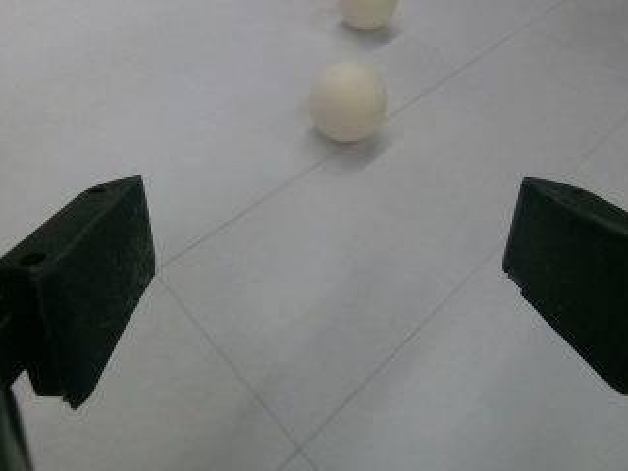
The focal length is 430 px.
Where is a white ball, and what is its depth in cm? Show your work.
Pixel: (346, 103)
Edge pixels: (347, 63), (347, 142)
Span in the image = 142 - 63 = 79 px
Physical span: about 3.7 cm
Distance = focal length * physical span / span in the image = 430 * 3.7 / 79 = 20.1 cm
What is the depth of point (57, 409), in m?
0.15
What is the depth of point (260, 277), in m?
0.18
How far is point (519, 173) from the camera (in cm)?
21.9
